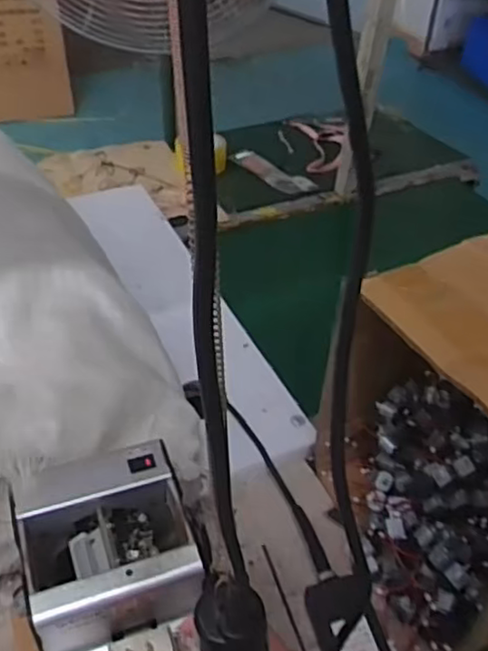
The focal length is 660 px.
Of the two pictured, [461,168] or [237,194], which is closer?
[237,194]

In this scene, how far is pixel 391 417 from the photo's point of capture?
26.10 inches

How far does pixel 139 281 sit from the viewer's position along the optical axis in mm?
921

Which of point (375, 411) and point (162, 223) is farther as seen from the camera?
point (162, 223)

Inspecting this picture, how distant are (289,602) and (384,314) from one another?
0.299 metres

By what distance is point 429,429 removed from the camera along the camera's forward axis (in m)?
0.633

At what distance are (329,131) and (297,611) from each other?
37.97 inches

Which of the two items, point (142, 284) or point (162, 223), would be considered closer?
point (142, 284)

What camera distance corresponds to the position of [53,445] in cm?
54.0

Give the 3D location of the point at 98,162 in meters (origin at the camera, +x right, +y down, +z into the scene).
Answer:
(-0.271, -0.303, 1.234)

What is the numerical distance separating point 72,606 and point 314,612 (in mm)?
231

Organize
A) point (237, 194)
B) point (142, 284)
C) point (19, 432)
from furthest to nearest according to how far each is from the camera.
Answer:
1. point (237, 194)
2. point (142, 284)
3. point (19, 432)

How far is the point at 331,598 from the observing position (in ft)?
1.917

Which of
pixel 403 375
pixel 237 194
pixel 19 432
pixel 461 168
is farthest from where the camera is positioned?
pixel 461 168

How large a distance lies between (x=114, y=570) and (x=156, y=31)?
4.430ft

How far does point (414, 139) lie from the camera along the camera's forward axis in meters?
1.345

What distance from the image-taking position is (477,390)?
1.465 ft

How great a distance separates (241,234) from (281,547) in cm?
59.7

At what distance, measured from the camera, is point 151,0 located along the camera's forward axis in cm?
146.7

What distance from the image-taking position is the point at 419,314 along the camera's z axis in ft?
1.675

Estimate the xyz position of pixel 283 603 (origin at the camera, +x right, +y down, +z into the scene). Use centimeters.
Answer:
(3.7, 25.9, 61.3)

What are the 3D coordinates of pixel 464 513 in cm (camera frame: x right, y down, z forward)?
(19.5, 16.6, 58.3)

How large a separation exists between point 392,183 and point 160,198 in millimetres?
431
